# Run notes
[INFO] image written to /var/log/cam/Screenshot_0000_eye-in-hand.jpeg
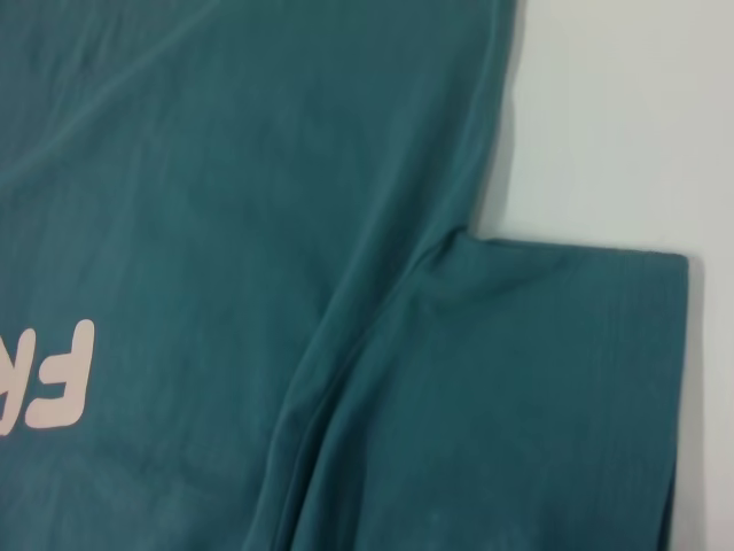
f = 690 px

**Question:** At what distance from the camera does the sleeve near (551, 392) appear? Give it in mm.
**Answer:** 219mm

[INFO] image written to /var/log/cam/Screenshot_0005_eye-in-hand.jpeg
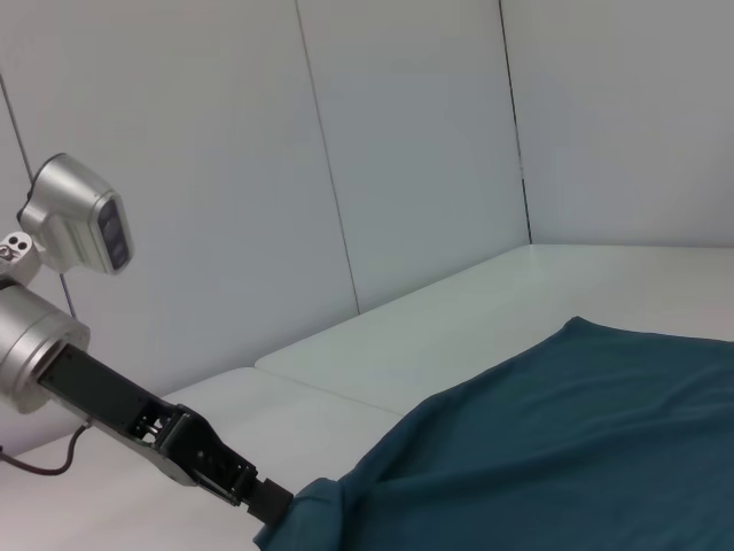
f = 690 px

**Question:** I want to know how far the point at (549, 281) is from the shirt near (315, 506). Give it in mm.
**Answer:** 605mm

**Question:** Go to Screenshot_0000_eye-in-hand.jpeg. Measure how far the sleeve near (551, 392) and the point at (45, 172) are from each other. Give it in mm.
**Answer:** 280mm

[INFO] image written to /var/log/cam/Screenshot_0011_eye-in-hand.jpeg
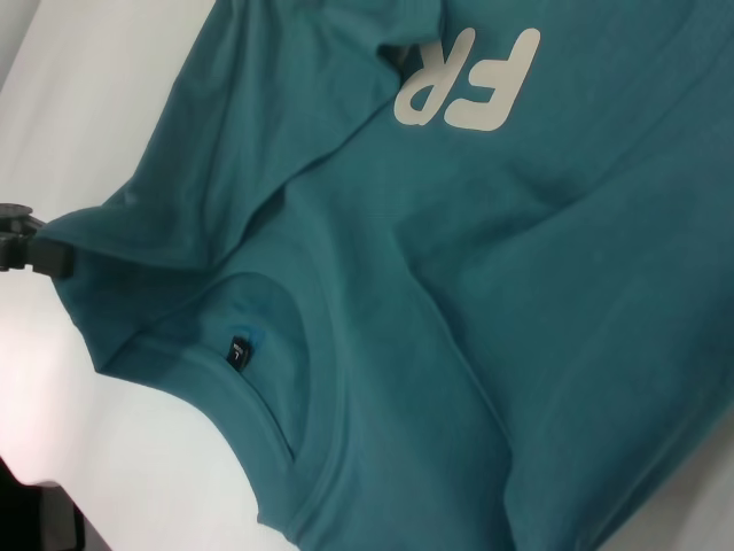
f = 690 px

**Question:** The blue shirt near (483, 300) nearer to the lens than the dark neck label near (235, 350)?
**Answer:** Yep

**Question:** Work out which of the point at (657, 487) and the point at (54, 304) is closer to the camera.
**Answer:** The point at (657, 487)

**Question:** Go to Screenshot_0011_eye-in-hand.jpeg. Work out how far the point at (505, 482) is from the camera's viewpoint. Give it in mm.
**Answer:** 245mm

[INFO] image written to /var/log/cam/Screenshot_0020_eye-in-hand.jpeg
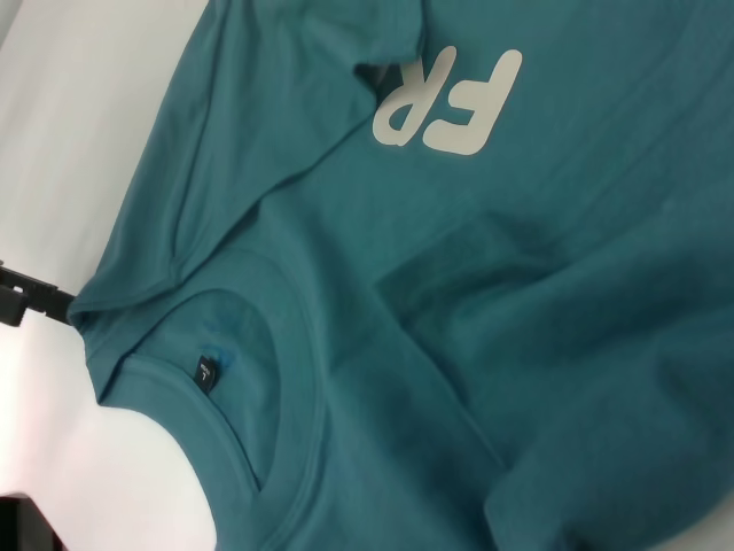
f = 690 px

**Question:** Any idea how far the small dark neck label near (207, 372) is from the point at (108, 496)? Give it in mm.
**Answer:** 96mm

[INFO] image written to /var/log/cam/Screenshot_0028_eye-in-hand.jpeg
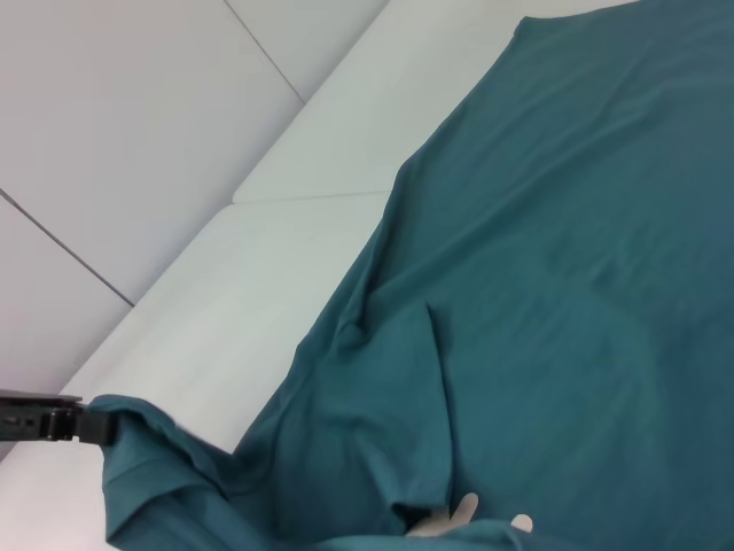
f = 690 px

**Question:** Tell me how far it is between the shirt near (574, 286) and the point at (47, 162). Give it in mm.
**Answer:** 655mm

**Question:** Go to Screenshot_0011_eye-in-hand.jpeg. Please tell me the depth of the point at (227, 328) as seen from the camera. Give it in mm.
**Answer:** 377mm

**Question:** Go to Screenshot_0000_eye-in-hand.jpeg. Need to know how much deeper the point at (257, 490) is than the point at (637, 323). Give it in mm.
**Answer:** 35mm

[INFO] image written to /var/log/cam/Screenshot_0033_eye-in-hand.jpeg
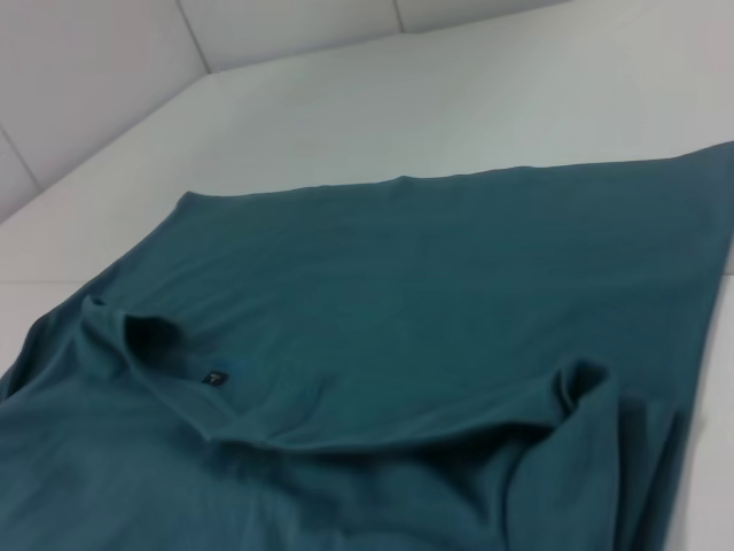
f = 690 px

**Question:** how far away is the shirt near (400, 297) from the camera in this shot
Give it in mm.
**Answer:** 471mm

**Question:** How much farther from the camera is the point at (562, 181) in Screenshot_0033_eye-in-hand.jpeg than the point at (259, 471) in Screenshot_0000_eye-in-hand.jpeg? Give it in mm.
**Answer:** 274mm

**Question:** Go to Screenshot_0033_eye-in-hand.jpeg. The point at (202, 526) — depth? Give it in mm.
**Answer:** 359mm

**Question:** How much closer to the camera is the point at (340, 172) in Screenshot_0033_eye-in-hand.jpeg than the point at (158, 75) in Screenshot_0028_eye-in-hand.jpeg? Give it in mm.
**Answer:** 217mm

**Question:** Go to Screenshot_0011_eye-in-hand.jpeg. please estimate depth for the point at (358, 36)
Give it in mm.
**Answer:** 373mm

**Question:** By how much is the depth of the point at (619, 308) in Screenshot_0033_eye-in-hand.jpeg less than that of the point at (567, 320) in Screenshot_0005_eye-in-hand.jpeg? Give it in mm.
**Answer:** 437mm

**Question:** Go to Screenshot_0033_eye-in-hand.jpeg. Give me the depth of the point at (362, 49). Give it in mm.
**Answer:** 1018mm

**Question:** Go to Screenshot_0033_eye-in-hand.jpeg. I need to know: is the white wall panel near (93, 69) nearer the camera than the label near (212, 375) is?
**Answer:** Nope

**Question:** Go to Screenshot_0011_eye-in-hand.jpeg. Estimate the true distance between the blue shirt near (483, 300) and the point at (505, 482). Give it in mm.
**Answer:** 68mm

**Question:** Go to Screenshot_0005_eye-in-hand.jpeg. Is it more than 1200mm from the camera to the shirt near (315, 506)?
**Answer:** Nope

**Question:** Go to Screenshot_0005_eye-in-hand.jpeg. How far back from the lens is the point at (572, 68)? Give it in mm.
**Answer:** 1079mm

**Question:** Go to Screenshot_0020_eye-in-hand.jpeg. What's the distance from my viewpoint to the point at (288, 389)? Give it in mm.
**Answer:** 313mm

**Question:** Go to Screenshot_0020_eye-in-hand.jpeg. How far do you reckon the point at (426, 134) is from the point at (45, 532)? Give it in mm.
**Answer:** 321mm

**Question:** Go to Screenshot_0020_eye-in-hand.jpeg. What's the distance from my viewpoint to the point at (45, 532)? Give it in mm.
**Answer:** 413mm

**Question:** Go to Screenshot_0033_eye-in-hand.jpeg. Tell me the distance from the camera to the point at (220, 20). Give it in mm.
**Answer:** 1145mm

